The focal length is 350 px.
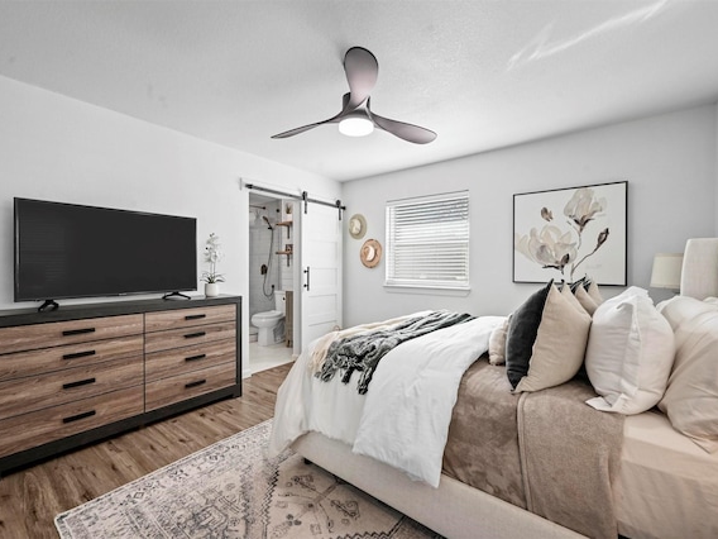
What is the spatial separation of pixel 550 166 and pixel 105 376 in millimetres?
4265

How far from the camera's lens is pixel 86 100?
8.92 ft

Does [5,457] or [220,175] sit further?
[220,175]

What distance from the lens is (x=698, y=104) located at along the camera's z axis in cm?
274

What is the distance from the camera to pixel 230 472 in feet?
6.85

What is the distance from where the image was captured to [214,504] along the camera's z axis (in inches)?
71.7

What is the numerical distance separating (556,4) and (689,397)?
6.00ft

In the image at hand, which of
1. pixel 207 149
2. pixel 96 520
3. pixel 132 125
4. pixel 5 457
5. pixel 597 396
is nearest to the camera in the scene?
pixel 597 396

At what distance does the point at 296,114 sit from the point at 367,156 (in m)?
1.25

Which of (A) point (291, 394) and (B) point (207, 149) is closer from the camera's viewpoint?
(A) point (291, 394)

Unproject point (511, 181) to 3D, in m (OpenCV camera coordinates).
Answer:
(1.63, -0.94, 3.70)

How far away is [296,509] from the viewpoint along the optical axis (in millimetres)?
1766

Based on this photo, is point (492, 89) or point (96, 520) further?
point (492, 89)

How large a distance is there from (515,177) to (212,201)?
3.21 metres

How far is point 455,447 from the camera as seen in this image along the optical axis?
149 centimetres

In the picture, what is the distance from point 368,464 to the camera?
172 centimetres

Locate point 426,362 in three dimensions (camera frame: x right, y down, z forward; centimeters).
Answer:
(34, 46, 171)

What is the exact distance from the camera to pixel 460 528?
1436mm

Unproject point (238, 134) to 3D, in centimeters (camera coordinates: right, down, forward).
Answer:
(-118, -132, 339)

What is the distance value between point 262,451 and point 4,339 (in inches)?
66.4

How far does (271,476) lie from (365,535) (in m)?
0.71

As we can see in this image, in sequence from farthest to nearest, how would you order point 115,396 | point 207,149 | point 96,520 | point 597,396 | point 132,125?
1. point 207,149
2. point 132,125
3. point 115,396
4. point 96,520
5. point 597,396

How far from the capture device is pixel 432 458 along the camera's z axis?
1.45 metres
